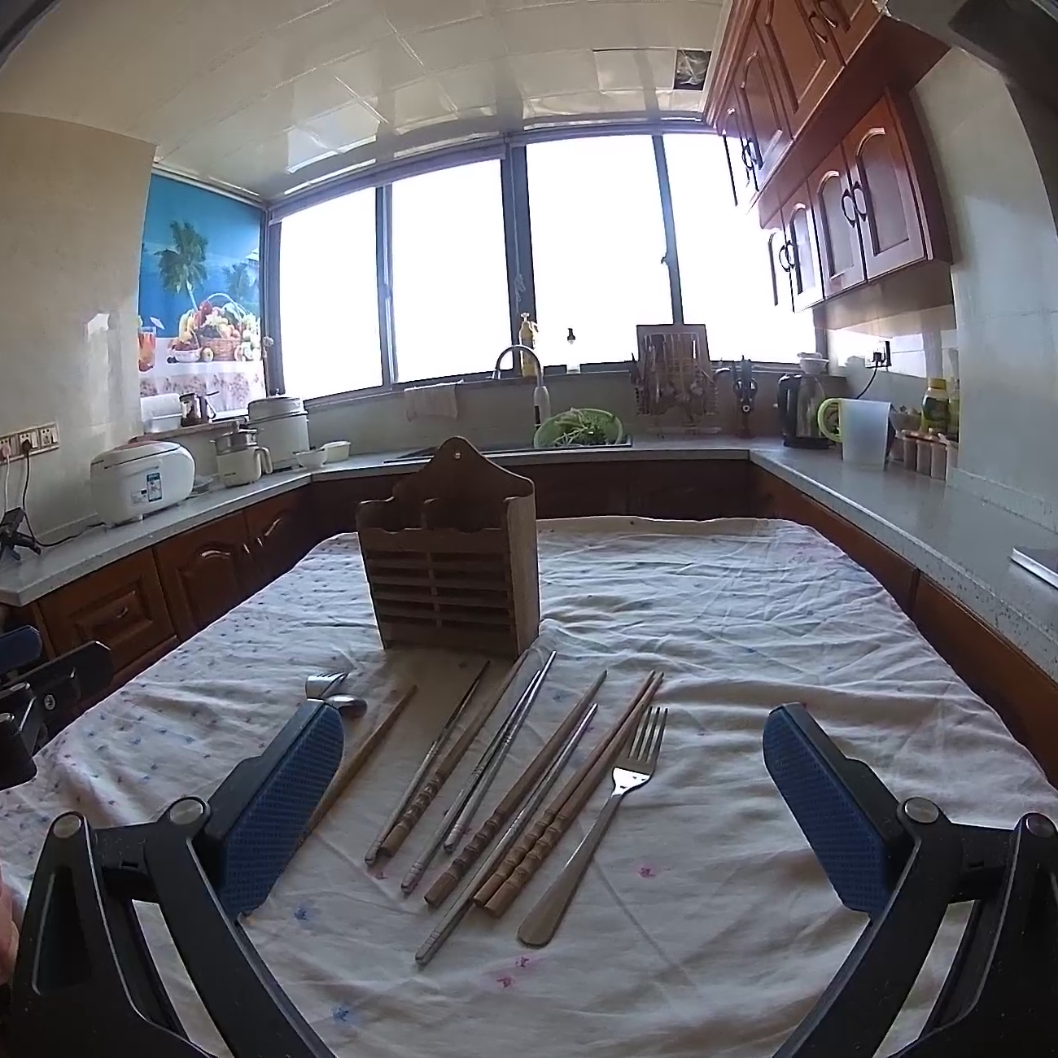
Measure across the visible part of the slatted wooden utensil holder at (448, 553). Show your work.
Physical span ≈ 18.6 cm
Opposite edges: (443, 443), (451, 647)
Span in pixels = sqrt((451 - 443)^2 + (647 - 443)^2) = 204 px
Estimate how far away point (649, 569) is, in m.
0.604
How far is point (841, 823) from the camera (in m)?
0.066
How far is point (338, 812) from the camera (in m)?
0.249
